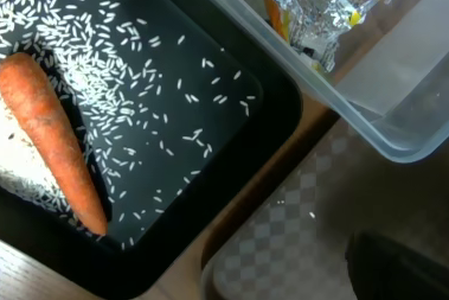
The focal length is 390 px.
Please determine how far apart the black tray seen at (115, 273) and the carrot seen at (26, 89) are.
14.7 centimetres
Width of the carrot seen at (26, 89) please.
2.4 centimetres
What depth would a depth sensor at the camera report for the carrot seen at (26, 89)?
22.1 centimetres
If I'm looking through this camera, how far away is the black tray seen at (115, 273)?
27.7 centimetres
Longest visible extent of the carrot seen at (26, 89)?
13.2 centimetres
